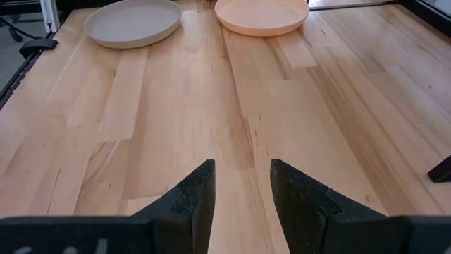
Does aligning the hand with the orange plate located at (254, 17) involve moving right? Yes or no? yes
What's the camera depth reading for the orange plate located at (254, 17)? roughly 0.458 meters
